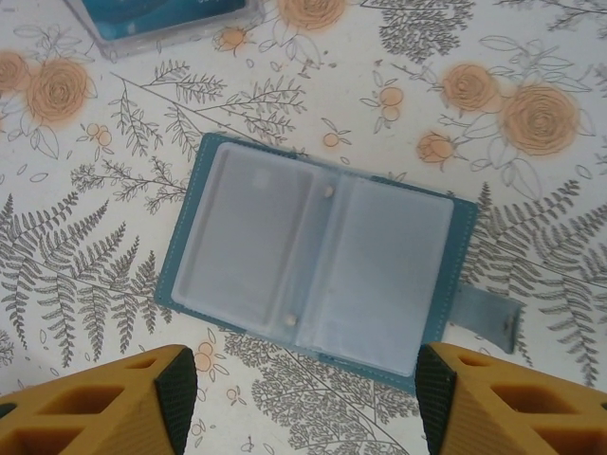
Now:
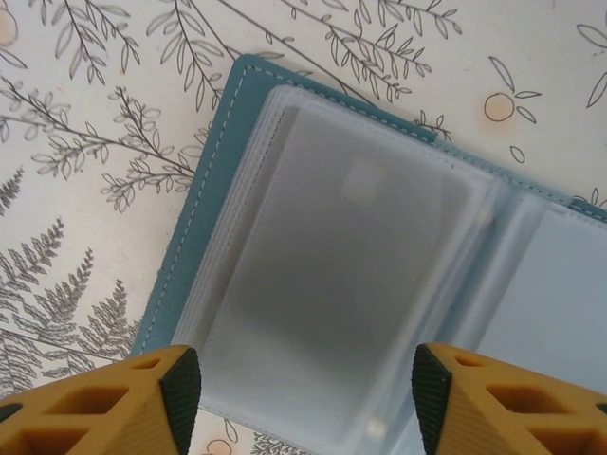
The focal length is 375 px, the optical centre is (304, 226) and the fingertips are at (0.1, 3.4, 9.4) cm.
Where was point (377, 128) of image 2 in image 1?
[267, 155]
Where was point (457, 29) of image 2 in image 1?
[304, 109]
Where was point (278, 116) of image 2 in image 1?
[220, 155]
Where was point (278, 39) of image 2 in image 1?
[223, 125]
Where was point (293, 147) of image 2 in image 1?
[228, 168]
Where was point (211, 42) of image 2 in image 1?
[194, 131]
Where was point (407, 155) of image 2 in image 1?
[282, 165]
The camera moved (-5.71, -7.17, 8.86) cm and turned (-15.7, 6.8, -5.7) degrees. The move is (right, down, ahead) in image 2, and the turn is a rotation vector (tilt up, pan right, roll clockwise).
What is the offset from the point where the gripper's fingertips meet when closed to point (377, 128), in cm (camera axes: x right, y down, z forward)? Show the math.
Match in image 1: (267, 155)
Lens distortion: small
Without the rotation = (267, 155) rotated by (15.7, -6.8, 5.7) degrees = (229, 31)
Shift in x = 229 - 377 = -148 px
Pixels from centre = 229 - 304 = -75 px
Depth = (focal length × move right - pixels from centre × move ahead) / shift = (375 × (-5.71) - (-75) × 8.86) / (-148) = (-2141.25 - (-664.5)) / (-148) = -1476.75 / (-148) = 10.0 cm
Right of the camera = (x - centre x) × depth / focal length = (377 - 304) × 10.0 / 375 = 1.9 cm
Down from the camera = (y - centre y) × depth / focal length = (128 - 226) × 10.0 / 375 = -2.6 cm
From the fingertips = (right, down, depth) - fingertips = (1.9, -2.6, 10.0) - (0.1, 3.4, 9.4) = (1.8, -6.0, 0.6) cm
Would the fingertips close on that exact spot? no
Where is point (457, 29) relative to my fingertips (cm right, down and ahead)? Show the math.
Match in image 1: (304, 109)
Lens distortion: small
Without the rotation = (304, 109) rotated by (15.7, -6.8, 5.7) degrees = (275, -21)
Shift in x = 275 - 457 = -182 px
Pixels from centre = 275 - 304 = -29 px
Depth = (focal length × move right - pixels from centre × move ahead) / shift = (375 × (-5.71) - (-29) × 8.86) / (-182) = (-2141.25 - (-256.94)) / (-182) = -1884.31 / (-182) = 10.4 cm
Right of the camera = (x - centre x) × depth / focal length = (457 - 304) × 10.4 / 375 = 4.2 cm
Down from the camera = (y - centre y) × depth / focal length = (29 - 226) × 10.4 / 375 = -5.5 cm
From the fingertips = (right, down, depth) - fingertips = (4.2, -5.5, 10.4) - (0.1, 3.4, 9.4) = (4.1, -8.9, 1.0) cm
Would the fingertips close on that exact spot? no
